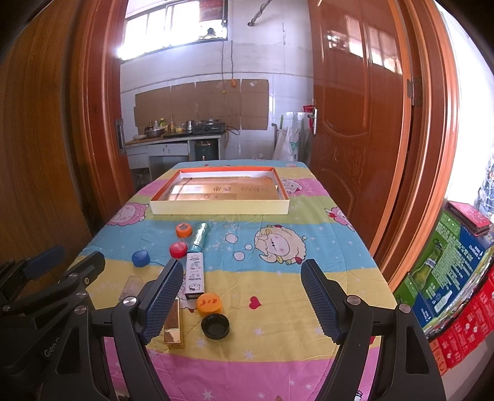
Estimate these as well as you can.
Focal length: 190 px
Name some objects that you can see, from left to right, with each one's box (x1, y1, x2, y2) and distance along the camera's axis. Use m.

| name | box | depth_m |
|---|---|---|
| blue bottle cap | [132, 250, 150, 268] | 0.255 |
| shallow cardboard box | [150, 166, 289, 215] | 0.381 |
| red bottle cap | [169, 242, 188, 259] | 0.280 |
| orange bottle cap | [176, 223, 192, 238] | 0.326 |
| white small box | [185, 252, 205, 300] | 0.224 |
| green tube | [188, 222, 210, 253] | 0.300 |
| black gas stove | [193, 119, 226, 135] | 1.731 |
| orange bottle cap | [196, 293, 222, 316] | 0.197 |
| black bottle cap | [201, 313, 229, 340] | 0.181 |
| white plastic bag | [273, 127, 299, 162] | 1.596 |

